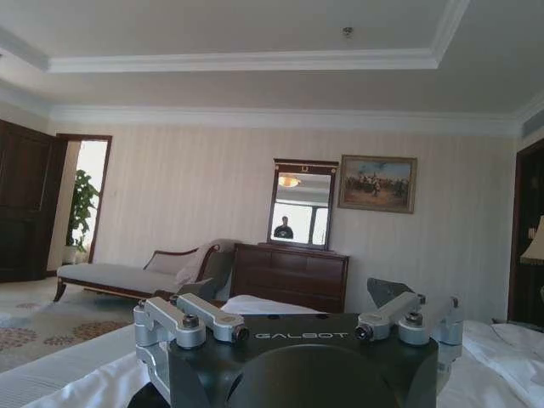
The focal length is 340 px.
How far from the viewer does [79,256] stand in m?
4.889

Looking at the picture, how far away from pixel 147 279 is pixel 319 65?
268.3 cm

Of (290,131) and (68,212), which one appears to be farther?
(68,212)

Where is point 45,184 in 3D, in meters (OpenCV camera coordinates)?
(-3.045, -0.314, 4.446)

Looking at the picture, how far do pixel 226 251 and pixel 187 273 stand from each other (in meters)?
0.492

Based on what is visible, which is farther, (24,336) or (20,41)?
(20,41)

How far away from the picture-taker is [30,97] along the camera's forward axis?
4318 mm

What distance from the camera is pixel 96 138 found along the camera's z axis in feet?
14.749

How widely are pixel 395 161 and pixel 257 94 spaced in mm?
1653

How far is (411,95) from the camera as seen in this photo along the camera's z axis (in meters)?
3.206

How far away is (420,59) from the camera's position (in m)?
2.699

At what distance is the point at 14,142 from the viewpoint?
4105 mm

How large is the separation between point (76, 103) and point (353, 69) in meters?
3.692

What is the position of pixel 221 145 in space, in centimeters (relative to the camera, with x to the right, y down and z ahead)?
(-62.8, -76.3, 408.3)

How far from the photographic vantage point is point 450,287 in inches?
131.85

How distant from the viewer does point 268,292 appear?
10.804ft

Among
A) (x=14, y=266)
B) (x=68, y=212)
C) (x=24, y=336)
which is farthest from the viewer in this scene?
(x=68, y=212)

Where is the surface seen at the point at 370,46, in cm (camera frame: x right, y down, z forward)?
(79.0, -131.5, 269.7)

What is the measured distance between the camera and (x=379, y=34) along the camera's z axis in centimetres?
253.5

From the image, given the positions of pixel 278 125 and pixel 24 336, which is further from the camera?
pixel 278 125

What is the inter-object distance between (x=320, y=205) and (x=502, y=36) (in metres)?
2.118

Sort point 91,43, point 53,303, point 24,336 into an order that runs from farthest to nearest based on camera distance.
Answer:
1. point 53,303
2. point 91,43
3. point 24,336

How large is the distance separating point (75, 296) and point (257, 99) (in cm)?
308.9
